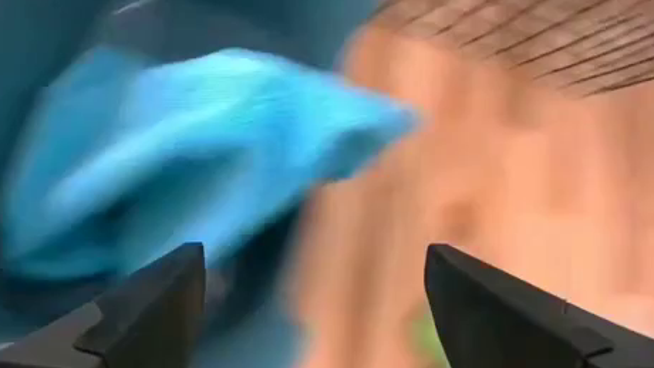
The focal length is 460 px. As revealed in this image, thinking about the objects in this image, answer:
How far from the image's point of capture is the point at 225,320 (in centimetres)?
29.0

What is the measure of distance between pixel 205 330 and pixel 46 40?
20.2 centimetres

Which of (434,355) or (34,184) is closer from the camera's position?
(34,184)

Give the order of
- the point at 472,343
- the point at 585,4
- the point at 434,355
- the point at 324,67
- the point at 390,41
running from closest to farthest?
the point at 472,343 < the point at 324,67 < the point at 434,355 < the point at 390,41 < the point at 585,4

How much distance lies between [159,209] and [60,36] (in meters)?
0.142

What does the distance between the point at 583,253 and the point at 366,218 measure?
20.6 centimetres

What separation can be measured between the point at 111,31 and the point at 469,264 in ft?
1.025

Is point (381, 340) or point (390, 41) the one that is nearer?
point (381, 340)

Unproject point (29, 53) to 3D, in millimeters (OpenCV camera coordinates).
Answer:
(-165, -73, 238)

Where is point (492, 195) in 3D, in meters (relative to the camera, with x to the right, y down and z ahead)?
(0.138, 0.010, 0.404)

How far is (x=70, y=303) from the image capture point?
251mm

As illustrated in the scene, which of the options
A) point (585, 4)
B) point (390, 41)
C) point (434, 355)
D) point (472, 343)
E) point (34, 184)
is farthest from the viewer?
point (585, 4)

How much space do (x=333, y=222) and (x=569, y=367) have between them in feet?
0.931

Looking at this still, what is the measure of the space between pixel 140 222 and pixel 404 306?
0.208 m

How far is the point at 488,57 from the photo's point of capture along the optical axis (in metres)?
0.443

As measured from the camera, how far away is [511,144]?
0.426 metres

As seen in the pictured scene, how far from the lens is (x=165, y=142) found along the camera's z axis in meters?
0.204

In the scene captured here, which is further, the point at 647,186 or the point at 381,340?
the point at 647,186

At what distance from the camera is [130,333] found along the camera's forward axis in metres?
0.061

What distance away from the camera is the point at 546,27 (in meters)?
0.479

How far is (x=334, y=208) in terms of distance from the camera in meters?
0.352

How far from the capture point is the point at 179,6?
1.106 ft

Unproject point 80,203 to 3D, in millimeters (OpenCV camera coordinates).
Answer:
(-123, 10, 217)
